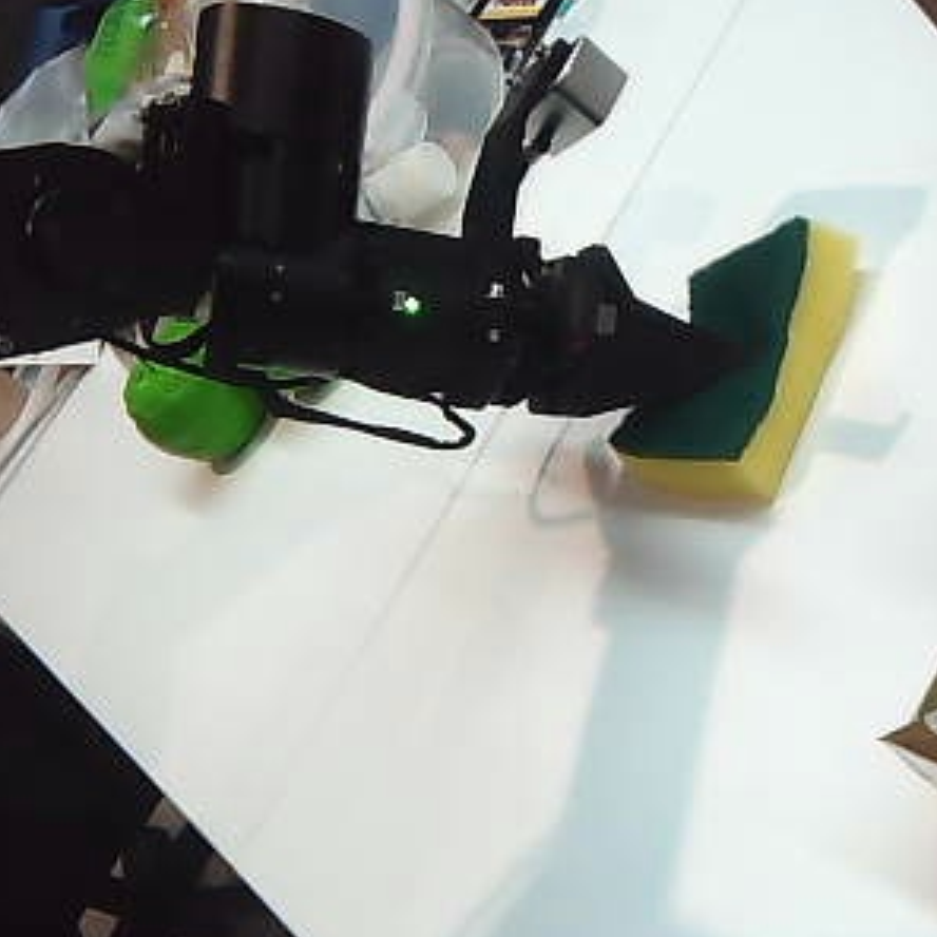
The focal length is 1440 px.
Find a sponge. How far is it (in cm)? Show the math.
Position in the image: (777, 295)
Edges: (684, 491), (796, 219)
Size in the image = sqrt((796 - 684)**2 + (491 - 219)**2) = 294 px
Real size ~ 10.9 cm
Depth = focal length * real size / size in the image = 1440 * 10.9 / 294 = 53.4 cm
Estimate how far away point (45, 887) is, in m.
1.819
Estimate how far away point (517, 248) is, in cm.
50.4
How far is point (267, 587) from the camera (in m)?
0.782
